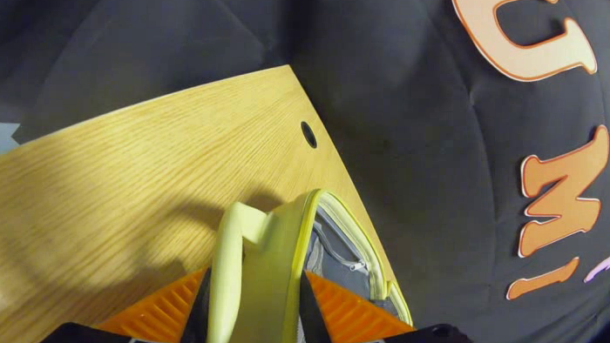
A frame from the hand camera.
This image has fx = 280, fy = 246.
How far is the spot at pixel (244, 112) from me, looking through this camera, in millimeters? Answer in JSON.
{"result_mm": 354}

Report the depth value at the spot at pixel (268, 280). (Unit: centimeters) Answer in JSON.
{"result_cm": 13.7}

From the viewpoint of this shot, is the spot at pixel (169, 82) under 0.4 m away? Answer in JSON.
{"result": false}

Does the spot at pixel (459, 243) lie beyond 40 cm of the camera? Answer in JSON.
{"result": true}

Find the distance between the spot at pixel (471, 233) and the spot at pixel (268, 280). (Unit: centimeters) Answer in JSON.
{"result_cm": 73.3}

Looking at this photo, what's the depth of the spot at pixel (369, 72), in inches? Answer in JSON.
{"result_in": 22.2}

